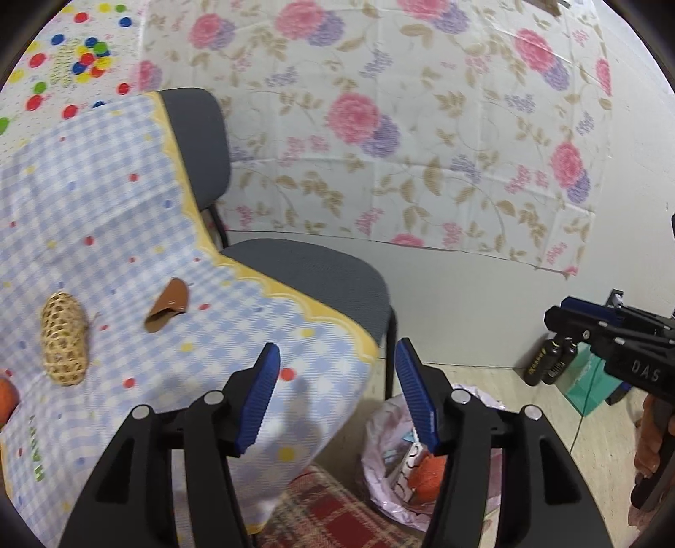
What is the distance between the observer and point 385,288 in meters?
0.36

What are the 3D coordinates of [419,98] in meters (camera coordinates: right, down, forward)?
(0.160, -0.363, 0.393)

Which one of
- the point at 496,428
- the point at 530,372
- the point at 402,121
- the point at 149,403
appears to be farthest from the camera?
the point at 530,372

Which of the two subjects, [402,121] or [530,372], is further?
[530,372]

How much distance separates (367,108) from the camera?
428 millimetres

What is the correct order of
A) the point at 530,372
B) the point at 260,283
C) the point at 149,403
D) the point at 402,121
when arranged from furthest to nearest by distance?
the point at 530,372 → the point at 402,121 → the point at 260,283 → the point at 149,403

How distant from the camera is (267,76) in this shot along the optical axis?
413 mm

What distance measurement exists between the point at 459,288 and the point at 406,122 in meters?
0.42

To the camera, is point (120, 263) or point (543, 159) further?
point (543, 159)

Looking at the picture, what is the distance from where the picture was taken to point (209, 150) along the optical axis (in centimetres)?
40.9

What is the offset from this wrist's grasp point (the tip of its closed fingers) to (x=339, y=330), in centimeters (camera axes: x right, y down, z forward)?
(0.3, 1.4, 14.8)

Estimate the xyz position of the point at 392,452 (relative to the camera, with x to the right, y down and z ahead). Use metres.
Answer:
(0.115, 0.346, 0.449)

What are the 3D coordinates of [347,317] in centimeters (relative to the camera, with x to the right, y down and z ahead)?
(1.2, 3.7, 29.4)

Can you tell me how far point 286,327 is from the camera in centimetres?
28.2

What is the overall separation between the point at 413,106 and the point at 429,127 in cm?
5.3

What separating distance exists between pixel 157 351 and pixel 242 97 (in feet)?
1.78

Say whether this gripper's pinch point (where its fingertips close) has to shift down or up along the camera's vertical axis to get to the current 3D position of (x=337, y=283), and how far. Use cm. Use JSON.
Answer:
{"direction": "up", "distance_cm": 3.6}

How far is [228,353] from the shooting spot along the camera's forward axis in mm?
249

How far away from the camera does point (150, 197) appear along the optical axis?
342 millimetres

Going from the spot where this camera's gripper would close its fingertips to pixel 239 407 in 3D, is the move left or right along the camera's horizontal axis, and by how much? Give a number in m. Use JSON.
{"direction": "left", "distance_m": 0.030}

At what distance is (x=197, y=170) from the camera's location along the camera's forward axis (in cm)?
40.0

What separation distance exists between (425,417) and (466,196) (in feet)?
1.76

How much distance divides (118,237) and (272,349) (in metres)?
0.40

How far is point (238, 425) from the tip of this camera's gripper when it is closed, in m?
0.07

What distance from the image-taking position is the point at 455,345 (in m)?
0.72

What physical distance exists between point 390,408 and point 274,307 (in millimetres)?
254

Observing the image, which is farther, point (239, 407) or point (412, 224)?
point (412, 224)
